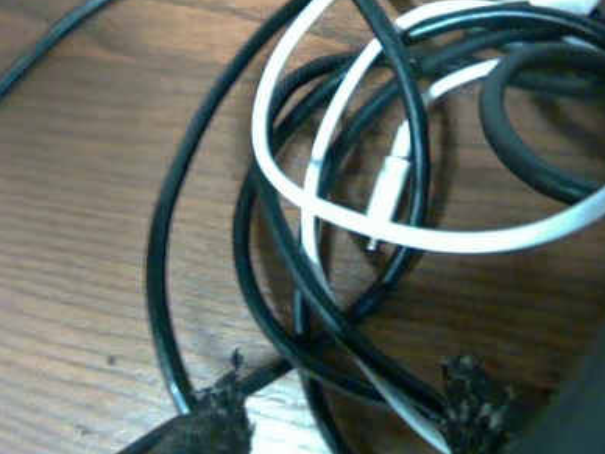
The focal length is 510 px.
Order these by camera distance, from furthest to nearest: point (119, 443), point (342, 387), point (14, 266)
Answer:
point (14, 266), point (119, 443), point (342, 387)

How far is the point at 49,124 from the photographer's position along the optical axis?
0.543 ft

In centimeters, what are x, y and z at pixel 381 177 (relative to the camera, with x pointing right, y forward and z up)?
(2.0, 12.8, 1.3)

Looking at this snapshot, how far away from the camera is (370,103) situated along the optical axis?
5.13 inches

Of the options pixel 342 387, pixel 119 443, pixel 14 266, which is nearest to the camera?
pixel 342 387

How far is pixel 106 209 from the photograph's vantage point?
0.154 m

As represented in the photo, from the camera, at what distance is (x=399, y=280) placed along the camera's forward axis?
0.416 ft

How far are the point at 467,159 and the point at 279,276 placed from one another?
58 millimetres

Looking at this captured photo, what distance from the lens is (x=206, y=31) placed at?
0.157 metres

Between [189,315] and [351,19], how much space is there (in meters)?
0.095

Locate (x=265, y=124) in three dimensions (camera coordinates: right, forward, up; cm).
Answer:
(-0.9, 13.2, 2.7)

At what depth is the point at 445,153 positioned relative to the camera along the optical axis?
13.0 cm

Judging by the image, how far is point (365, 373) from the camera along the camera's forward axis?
11.1 cm

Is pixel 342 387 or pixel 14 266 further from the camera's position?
pixel 14 266

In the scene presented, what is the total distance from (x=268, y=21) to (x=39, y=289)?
4.11 inches

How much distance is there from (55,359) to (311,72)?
0.109 metres

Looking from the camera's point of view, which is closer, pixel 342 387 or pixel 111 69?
pixel 342 387

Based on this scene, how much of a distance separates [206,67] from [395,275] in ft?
0.279

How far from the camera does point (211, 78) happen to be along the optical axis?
6.04 inches

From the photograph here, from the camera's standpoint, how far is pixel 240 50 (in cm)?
14.8

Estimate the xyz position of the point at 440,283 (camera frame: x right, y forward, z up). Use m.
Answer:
(0.035, 0.124, -0.014)

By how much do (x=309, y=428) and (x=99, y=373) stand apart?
6.2 centimetres

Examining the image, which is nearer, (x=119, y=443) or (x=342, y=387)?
(x=342, y=387)
